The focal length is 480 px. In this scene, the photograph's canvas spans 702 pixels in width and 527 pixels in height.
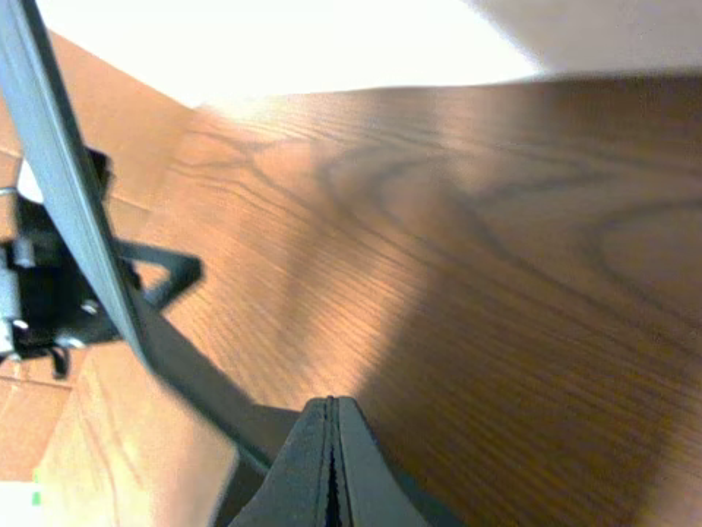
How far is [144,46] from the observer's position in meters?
0.73

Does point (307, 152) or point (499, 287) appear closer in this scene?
point (499, 287)

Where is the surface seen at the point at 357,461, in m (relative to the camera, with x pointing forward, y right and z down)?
(0.066, 0.001, 0.027)

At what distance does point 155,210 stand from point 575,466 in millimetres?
812

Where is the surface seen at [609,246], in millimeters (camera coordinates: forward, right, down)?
(268, 142, -9)

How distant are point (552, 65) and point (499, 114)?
0.05m

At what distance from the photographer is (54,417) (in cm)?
90.9

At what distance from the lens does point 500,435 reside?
0.912 feet

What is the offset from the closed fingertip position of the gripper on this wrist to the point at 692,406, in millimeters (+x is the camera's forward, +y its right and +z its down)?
(125, 159, 30)

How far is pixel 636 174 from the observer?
0.885 feet

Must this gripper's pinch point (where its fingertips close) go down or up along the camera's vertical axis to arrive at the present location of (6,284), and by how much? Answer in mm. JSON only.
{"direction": "up", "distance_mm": 23}

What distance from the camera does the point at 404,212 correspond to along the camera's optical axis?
0.39 metres

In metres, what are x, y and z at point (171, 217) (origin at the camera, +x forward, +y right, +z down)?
(0.790, -0.304, -0.078)

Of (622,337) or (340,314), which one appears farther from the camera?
(340,314)

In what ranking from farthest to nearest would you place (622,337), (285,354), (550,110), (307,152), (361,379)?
1. (307,152)
2. (285,354)
3. (361,379)
4. (550,110)
5. (622,337)

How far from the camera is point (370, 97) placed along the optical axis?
0.48m

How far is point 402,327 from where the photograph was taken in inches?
14.00

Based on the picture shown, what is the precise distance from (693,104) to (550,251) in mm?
105

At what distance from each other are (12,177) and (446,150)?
0.73 meters

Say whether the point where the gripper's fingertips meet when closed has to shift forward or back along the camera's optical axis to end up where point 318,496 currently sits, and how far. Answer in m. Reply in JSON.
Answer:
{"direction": "back", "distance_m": 0.036}

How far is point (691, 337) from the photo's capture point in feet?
0.75

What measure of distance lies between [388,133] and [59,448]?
2.731 ft

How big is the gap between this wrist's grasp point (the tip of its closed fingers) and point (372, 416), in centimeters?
26.7

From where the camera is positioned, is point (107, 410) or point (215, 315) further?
point (107, 410)

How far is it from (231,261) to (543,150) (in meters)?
0.39

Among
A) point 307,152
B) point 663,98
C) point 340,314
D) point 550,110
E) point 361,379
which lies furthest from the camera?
point 307,152

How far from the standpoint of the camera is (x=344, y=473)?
0.06 metres
